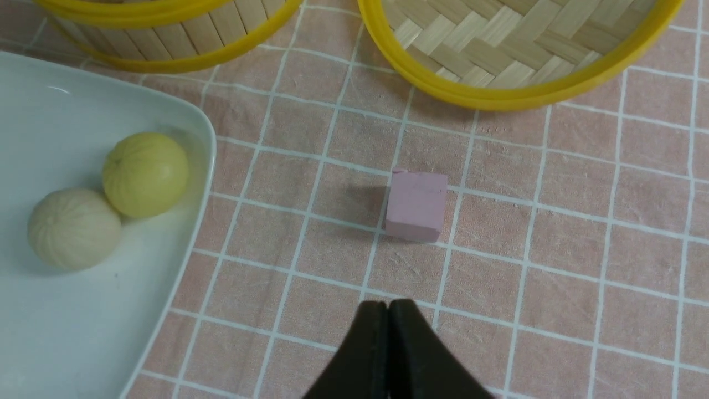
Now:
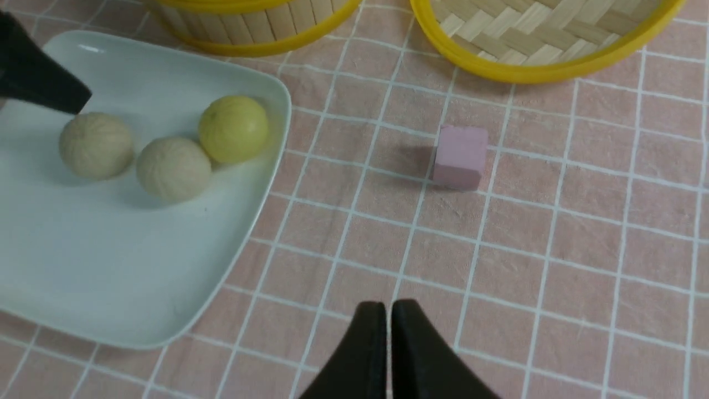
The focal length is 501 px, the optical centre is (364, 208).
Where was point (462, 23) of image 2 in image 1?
[419, 31]
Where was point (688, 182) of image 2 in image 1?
[672, 228]
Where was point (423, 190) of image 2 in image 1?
[375, 243]
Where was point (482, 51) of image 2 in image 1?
[441, 67]
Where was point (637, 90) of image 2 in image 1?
[617, 113]
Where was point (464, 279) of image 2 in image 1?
hidden
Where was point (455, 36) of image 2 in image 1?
[411, 48]
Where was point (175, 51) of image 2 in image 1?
[73, 73]
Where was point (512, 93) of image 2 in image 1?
[475, 119]
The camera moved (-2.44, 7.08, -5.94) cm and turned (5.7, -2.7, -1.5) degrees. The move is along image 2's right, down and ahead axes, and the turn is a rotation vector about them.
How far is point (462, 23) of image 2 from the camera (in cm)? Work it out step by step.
In image 1: (419, 31)
Lens distortion: small
Corrected for the turn = (419, 31) rotated by (-5.7, 2.7, 1.5) degrees = (445, 86)
Shift in y = 86 - 23 = 63 px
Pixels from centre = 86 - 208 = -122 px
Depth = (focal length · move down - pixels from centre · move ahead) / shift = (501 · 7.08 - (-122) · (-5.94)) / 63 = (3547.08 - 724.68) / 63 = 2822.4 / 63 = 44.8 cm
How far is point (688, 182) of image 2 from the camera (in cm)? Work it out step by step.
In image 1: (672, 228)
Lens distortion: small
Corrected for the turn = (672, 228) rotated by (-5.7, 2.7, 1.5) degrees = (708, 288)
Shift in y = 288 - 182 = 106 px
Pixels from centre = 288 - 208 = 80 px
Depth = (focal length · move down - pixels from centre · move ahead) / shift = (501 · 7.08 - 80 · (-5.94)) / 106 = (3547.08 - (-475.2)) / 106 = 4022.28 / 106 = 37.9 cm
